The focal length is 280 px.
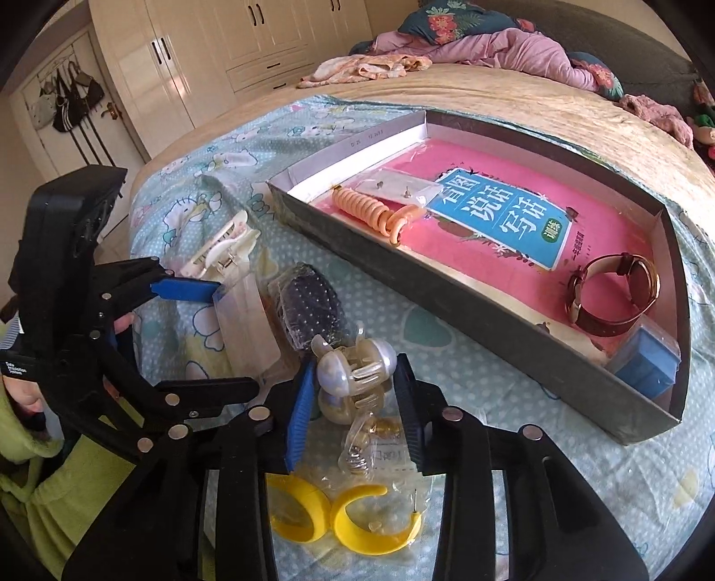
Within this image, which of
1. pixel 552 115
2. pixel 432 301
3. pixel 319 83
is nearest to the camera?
pixel 432 301

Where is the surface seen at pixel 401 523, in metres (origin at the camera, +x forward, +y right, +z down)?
(0.088, 0.020, 0.102)

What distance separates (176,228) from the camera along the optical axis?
0.969 ft

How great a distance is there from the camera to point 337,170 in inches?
9.43

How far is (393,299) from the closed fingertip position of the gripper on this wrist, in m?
0.048

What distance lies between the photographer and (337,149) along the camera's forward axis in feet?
0.757

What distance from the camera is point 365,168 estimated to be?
260 millimetres

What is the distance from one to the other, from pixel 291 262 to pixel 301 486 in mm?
147

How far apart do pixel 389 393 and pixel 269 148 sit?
40.2cm

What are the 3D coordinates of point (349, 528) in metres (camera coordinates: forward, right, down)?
(0.085, -0.002, 0.101)

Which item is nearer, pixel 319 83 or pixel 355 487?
pixel 355 487

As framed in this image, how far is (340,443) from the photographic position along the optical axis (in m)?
0.118

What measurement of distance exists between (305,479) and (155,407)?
7.2 cm

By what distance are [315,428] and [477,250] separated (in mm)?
143

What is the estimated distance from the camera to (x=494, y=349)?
121mm

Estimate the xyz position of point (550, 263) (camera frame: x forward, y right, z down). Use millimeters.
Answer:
(147, 128, -20)

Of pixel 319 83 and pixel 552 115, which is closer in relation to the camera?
pixel 552 115

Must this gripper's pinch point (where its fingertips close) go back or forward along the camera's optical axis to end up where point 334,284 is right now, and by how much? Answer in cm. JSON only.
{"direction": "forward", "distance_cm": 4.5}

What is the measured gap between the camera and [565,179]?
198 mm

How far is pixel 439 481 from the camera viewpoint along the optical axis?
98mm

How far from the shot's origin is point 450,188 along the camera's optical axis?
0.208 meters

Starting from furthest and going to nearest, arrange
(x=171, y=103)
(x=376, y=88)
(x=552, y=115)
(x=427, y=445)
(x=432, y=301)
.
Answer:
(x=171, y=103) → (x=376, y=88) → (x=552, y=115) → (x=432, y=301) → (x=427, y=445)

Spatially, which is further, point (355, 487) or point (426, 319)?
point (426, 319)

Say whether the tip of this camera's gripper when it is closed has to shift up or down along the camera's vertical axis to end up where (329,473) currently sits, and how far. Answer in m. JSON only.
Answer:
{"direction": "down", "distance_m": 0.039}

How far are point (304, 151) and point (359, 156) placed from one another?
0.377 feet

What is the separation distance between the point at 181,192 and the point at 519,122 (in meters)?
0.549

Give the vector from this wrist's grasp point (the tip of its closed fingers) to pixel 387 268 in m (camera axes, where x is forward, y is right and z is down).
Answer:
(0.015, 0.016, -0.050)
